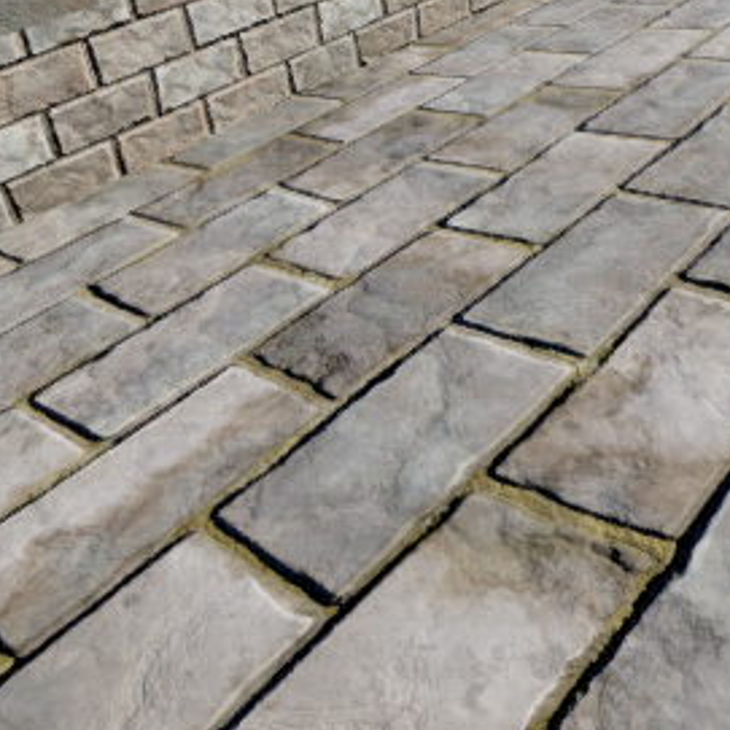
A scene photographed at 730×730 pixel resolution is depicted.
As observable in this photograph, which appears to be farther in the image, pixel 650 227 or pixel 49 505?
pixel 650 227

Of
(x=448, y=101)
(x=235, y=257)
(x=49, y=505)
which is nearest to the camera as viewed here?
(x=49, y=505)

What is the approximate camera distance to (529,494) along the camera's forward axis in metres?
1.31

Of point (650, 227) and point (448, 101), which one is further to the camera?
point (448, 101)

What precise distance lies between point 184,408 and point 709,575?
885 millimetres

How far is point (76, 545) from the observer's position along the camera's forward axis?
133cm

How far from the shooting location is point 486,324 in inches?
64.0

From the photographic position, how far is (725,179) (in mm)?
1972

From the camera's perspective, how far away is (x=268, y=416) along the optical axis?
153 centimetres

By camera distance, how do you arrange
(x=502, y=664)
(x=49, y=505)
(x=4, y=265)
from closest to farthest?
(x=502, y=664)
(x=49, y=505)
(x=4, y=265)

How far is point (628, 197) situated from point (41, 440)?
4.49ft

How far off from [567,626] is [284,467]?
1.60 ft

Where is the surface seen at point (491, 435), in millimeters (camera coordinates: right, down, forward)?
(192, 102, 1392)

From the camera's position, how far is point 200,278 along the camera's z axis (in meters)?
1.99

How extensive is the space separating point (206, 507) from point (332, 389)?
13.0 inches

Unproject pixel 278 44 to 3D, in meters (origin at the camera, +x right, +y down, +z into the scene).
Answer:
(-0.31, -1.13, 2.91)

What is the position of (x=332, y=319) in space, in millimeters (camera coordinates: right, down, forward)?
(-72, -102, 1771)

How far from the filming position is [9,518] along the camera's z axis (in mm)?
1382

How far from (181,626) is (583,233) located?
1187 millimetres

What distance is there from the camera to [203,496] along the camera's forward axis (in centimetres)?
139

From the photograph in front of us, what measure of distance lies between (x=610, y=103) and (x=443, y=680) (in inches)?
76.7

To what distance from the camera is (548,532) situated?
124cm

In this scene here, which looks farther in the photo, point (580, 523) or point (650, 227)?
point (650, 227)
